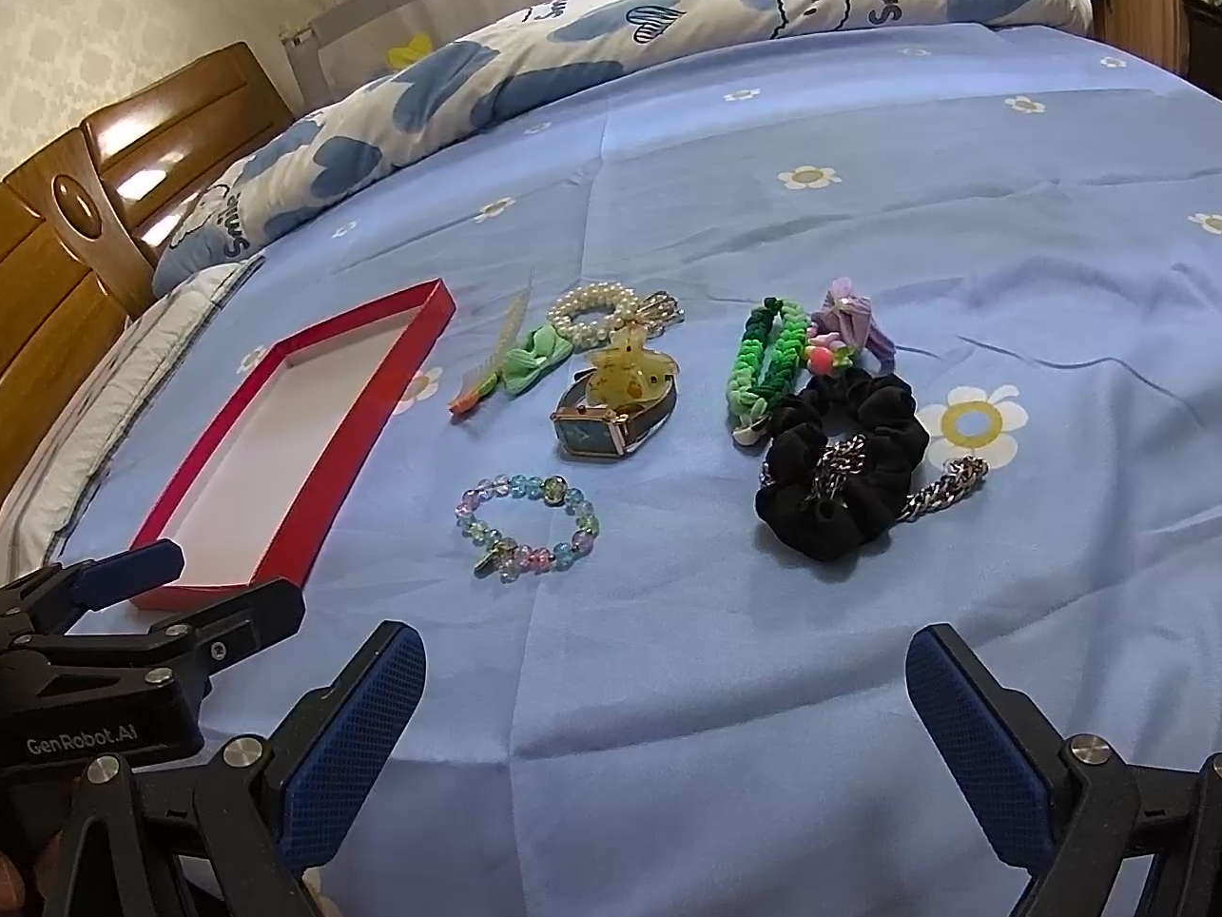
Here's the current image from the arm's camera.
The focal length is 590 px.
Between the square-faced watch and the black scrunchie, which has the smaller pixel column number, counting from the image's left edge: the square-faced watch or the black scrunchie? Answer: the square-faced watch
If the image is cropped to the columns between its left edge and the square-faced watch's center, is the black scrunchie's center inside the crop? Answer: no
